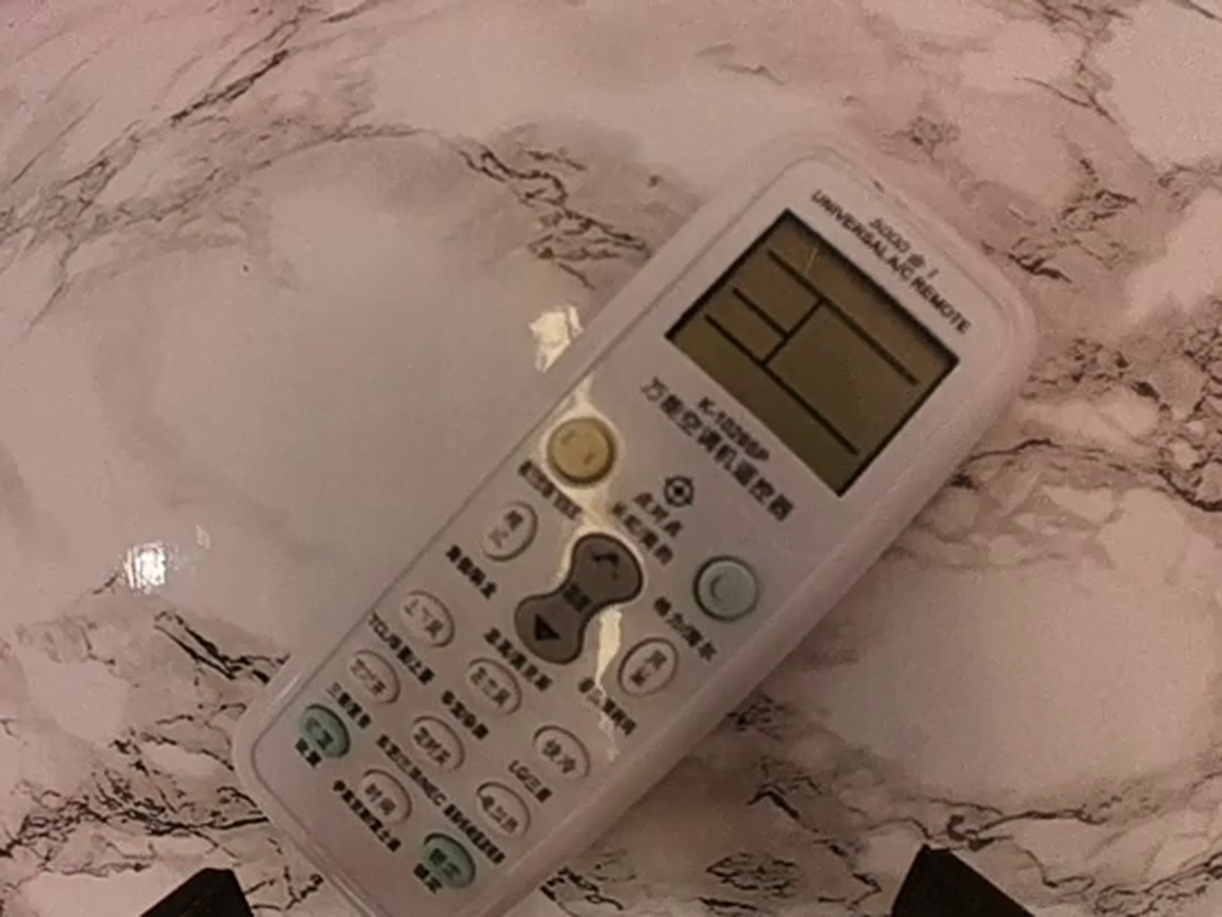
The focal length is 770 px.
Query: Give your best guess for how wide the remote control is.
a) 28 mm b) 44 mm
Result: b
